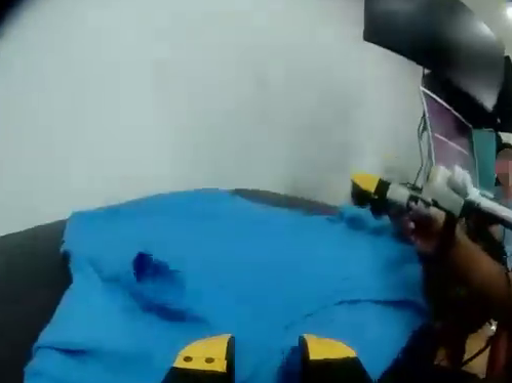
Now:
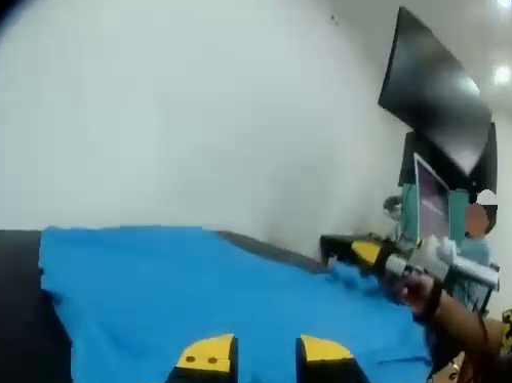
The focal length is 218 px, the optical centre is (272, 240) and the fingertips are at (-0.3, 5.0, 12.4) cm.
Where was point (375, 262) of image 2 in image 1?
[374, 192]
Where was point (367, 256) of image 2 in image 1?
[367, 186]
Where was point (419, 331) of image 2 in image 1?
[419, 270]
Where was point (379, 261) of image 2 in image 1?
[379, 191]
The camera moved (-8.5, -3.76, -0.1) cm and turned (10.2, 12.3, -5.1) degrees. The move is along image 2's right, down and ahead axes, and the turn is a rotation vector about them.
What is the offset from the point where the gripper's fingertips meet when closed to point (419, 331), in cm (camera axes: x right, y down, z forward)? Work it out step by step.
In image 1: (419, 270)
Lens distortion: too large to triangulate
Depth ≈ 22.5 cm
Right of the camera ≈ 19.7 cm
Down from the camera ≈ 12.2 cm
From the fingertips = (right, down, depth) - fingertips = (19.7, 12.2, 22.5) - (-0.3, 5.0, 12.4) = (20.0, 7.2, 10.1) cm
If I closed now, would that point be between the fingertips? no
